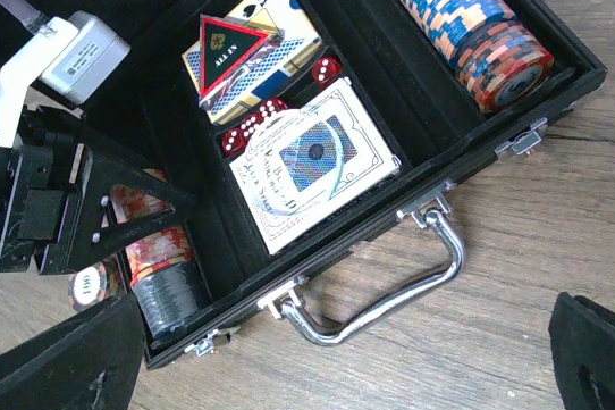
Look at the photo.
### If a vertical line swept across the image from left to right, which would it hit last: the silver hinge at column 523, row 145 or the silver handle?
the silver hinge

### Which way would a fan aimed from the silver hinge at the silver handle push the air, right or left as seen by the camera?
left

